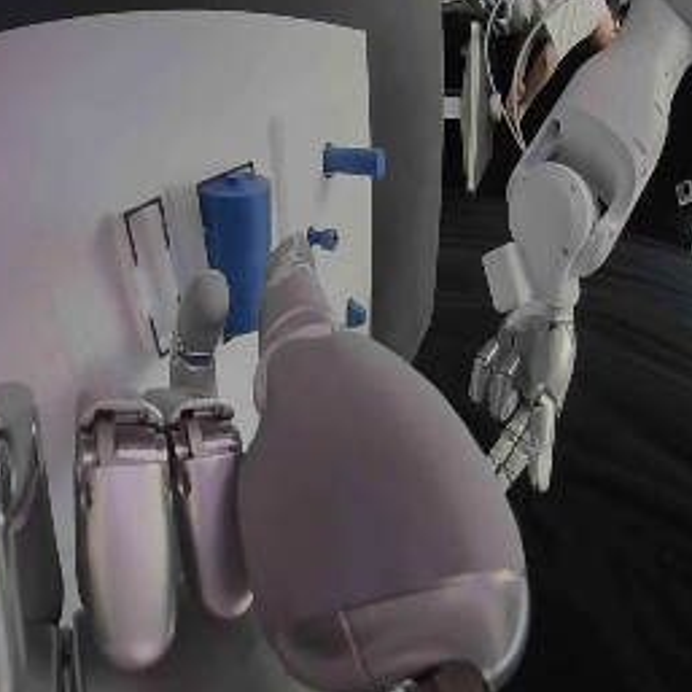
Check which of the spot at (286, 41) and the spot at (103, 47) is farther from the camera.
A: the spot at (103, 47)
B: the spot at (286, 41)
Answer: B
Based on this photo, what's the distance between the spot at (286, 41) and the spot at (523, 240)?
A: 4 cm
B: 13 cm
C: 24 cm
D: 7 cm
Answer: C
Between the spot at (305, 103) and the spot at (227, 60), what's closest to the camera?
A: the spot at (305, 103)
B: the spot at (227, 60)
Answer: B
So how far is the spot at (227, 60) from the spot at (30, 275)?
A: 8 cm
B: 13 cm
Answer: B
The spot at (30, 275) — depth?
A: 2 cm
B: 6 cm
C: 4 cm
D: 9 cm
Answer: D
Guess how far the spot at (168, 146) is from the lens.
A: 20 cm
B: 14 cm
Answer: B
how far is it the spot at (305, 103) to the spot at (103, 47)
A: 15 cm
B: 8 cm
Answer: A
